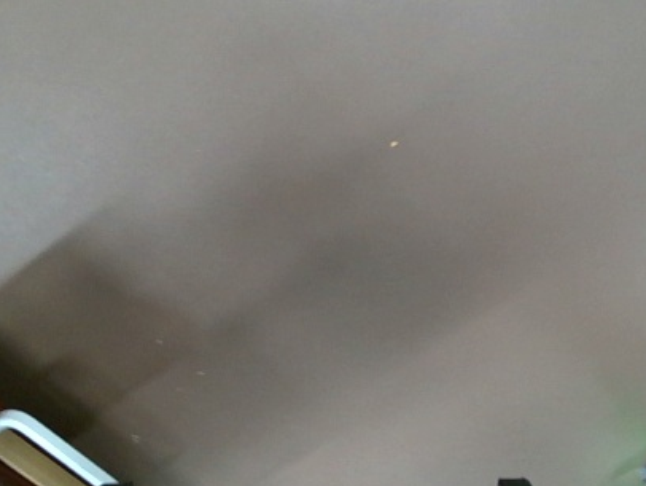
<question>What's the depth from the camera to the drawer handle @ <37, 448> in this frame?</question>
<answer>~0.536 m</answer>
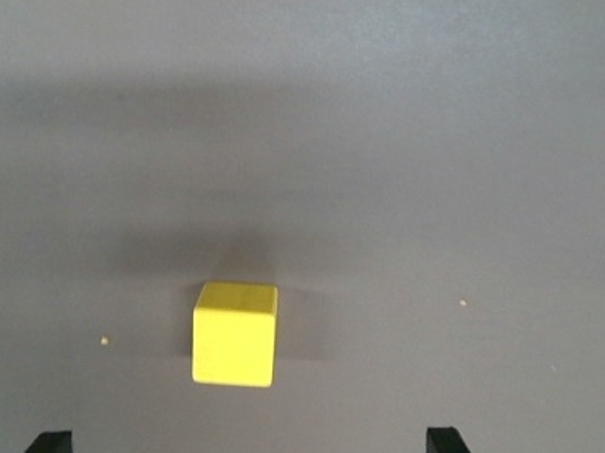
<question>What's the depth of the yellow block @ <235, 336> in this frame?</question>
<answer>~0.363 m</answer>
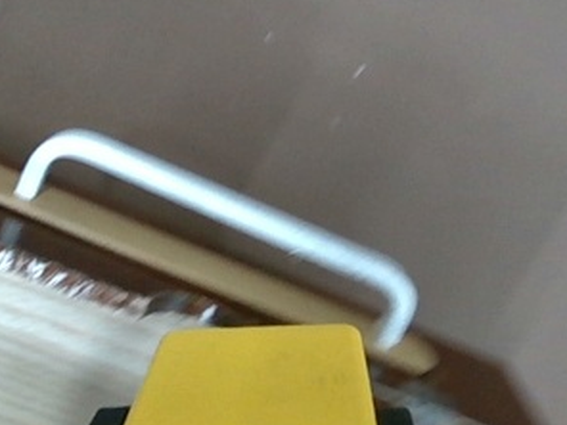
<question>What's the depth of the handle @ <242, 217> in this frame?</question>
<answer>~0.290 m</answer>
